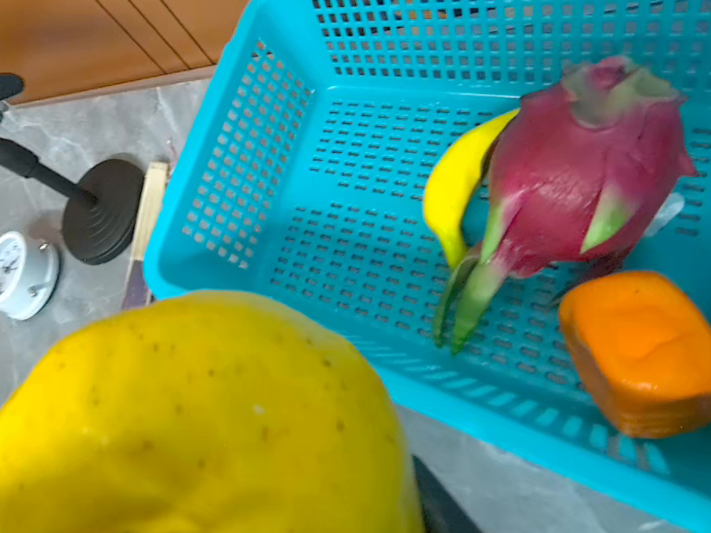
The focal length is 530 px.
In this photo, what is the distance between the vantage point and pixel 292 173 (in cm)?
46.9

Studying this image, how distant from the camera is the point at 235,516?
67mm

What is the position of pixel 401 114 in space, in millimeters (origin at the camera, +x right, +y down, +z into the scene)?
(35, -119, 454)

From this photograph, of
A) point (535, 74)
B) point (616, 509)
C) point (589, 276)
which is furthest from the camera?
point (535, 74)

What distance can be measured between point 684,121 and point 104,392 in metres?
0.410

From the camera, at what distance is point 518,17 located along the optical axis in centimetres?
37.2

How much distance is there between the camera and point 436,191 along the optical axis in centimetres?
39.5

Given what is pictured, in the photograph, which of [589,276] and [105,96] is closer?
[589,276]

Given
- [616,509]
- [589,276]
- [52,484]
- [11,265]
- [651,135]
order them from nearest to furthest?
[52,484] → [651,135] → [616,509] → [589,276] → [11,265]

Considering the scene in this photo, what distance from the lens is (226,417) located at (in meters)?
0.071

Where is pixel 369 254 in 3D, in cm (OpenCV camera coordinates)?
(0.6, -1.0, 42.7)

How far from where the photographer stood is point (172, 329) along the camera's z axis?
76 mm

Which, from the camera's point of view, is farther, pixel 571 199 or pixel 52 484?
pixel 571 199

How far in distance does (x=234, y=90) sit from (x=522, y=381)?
270 millimetres

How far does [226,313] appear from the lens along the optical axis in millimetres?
81

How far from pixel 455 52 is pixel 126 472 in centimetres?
40.0

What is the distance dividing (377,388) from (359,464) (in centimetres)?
1.3

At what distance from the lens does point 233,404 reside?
0.236 ft

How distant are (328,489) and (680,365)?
0.886ft

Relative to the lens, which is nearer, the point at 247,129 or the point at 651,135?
the point at 651,135

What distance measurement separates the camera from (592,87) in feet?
1.044

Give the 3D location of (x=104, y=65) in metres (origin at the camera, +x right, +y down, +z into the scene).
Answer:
(-0.315, -0.238, 0.594)

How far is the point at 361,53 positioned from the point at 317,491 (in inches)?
16.36
